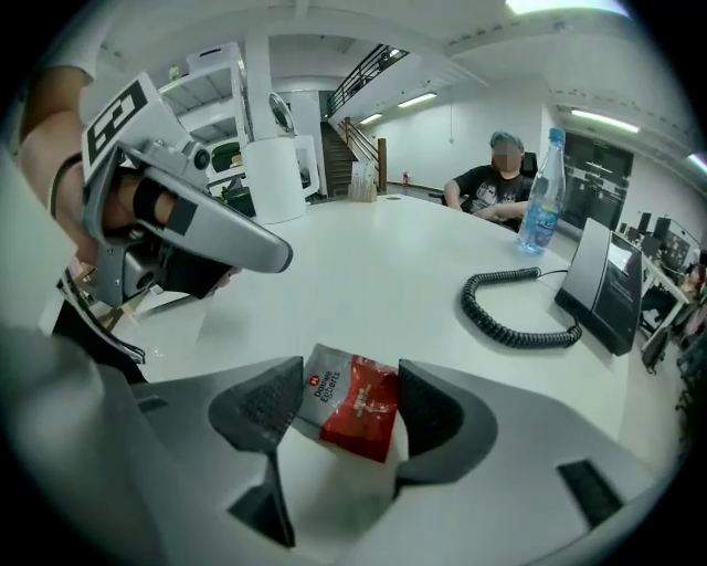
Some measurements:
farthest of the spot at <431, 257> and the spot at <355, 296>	The spot at <431, 257>
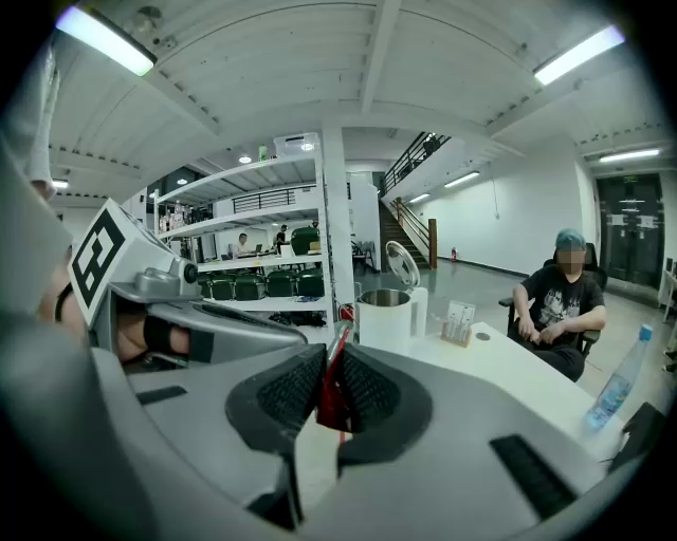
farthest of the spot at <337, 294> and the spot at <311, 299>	The spot at <337, 294>
